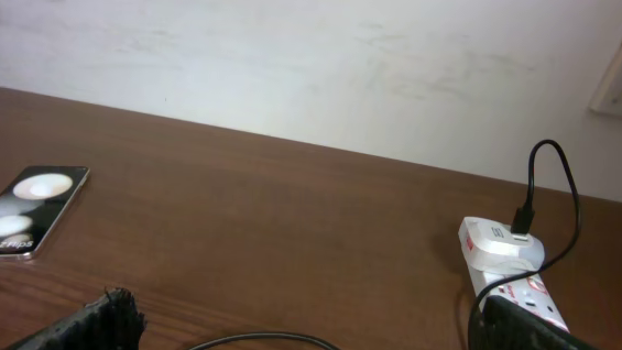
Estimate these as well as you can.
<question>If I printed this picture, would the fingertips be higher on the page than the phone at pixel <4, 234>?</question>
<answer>No.</answer>
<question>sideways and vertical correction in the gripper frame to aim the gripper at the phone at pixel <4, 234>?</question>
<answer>It's 29.0 centimeters left and 11.5 centimeters down in the gripper's frame.</answer>
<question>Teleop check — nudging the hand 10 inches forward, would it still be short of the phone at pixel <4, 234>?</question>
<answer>no</answer>
